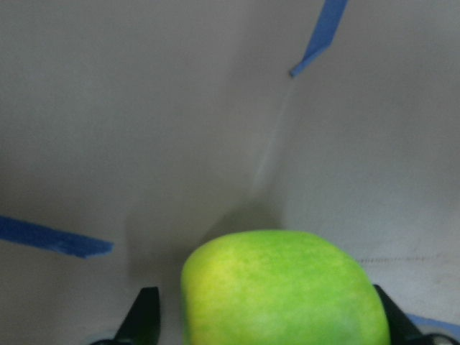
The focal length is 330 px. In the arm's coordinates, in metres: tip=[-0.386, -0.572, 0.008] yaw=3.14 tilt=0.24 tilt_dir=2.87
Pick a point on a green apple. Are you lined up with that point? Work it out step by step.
Green apple: at (261, 287)
Where the gripper would land: (253, 286)
Error right in the image ~ -0.010 m (measured in the arm's xy plane; from this camera angle, the point appears right of the landing spot)
Error up in the image ~ 0.023 m
Image right, in the arm's axes = (cos(yaw), sin(yaw)) = (cos(3.14), sin(3.14)) = (-1.000, 0.002)
Image up, in the arm's axes = (-sin(yaw), cos(yaw)) = (-0.002, -1.000)
Move = error right * image right + error up * image up = -0.010 * (-1.000, 0.002) + 0.023 * (-0.002, -1.000) = (0.010, -0.023) m
Target = tip + move = (-0.386, -0.572) + (0.010, -0.023) = (-0.376, -0.595) m
Length of the move = sqrt(0.010**2 + (-0.023)**2) = 0.025 m
Lined up (within 0.02 m)? 0.025 >= 0.02, so no
